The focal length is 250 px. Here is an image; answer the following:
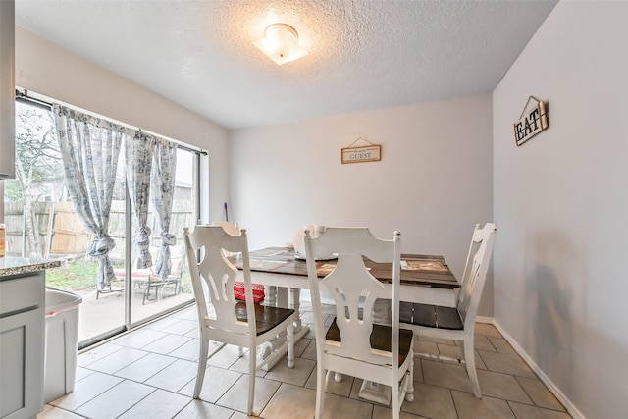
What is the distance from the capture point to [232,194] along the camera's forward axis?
3.74 metres

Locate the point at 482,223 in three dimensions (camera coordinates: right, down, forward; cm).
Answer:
(182, 15, 267)

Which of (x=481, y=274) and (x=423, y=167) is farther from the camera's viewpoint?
(x=423, y=167)

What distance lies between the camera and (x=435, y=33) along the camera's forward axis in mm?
1768

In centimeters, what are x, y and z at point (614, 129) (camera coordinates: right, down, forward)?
(141, -38, 116)

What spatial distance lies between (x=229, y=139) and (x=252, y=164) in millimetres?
579

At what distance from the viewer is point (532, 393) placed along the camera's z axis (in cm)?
157

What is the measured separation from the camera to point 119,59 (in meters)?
2.04

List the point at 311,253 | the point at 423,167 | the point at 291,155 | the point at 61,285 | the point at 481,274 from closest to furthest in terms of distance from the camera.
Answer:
the point at 311,253
the point at 481,274
the point at 61,285
the point at 423,167
the point at 291,155

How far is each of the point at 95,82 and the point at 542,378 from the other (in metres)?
4.09

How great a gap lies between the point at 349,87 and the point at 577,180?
6.32 ft

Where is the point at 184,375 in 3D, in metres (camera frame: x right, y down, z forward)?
(-0.92, 1.18, 1.77)

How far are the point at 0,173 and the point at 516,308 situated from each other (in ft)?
11.6

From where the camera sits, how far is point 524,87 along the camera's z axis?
196 cm

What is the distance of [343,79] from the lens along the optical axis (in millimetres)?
2385

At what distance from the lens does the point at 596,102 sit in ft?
4.13

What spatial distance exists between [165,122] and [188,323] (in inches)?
86.6

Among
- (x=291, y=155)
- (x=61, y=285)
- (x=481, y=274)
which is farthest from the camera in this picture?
(x=291, y=155)

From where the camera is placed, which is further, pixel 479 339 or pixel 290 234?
pixel 290 234

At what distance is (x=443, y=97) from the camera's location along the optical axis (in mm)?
2732

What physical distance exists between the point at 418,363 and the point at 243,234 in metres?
1.70

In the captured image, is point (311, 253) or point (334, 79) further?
point (334, 79)

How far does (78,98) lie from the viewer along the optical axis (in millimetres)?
1993
